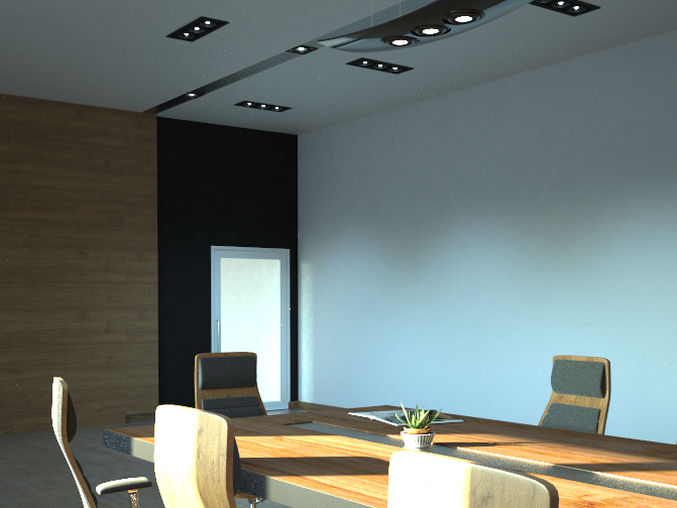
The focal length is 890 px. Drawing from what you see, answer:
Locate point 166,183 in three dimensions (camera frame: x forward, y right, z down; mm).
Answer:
(11056, -2114, -858)

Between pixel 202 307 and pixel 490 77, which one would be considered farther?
pixel 202 307

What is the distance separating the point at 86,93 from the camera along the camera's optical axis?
983 centimetres

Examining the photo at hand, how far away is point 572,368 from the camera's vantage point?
4733mm

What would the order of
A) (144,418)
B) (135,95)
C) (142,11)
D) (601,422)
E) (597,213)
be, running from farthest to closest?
(144,418)
(135,95)
(597,213)
(142,11)
(601,422)

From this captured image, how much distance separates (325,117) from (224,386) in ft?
21.6

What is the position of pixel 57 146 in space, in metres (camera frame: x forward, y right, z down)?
(10.14, -3.18, -1.21)

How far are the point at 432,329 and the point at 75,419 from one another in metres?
7.26

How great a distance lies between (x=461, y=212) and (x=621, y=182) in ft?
6.53

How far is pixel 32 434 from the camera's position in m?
9.47

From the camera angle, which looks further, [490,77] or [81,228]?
[81,228]

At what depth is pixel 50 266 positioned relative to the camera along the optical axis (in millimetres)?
10010

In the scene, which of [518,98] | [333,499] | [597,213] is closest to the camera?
[333,499]

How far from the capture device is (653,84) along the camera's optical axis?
793 centimetres

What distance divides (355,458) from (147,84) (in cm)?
688

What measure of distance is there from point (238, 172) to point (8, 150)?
9.77 ft

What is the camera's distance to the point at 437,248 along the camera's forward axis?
1000 cm

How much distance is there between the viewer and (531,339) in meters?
8.87

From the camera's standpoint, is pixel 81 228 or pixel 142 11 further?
pixel 81 228

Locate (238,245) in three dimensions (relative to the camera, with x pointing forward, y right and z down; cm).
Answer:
(1162, -130, -11)

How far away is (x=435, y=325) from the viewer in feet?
32.7

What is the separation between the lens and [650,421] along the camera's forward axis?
777cm

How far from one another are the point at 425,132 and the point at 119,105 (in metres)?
3.52
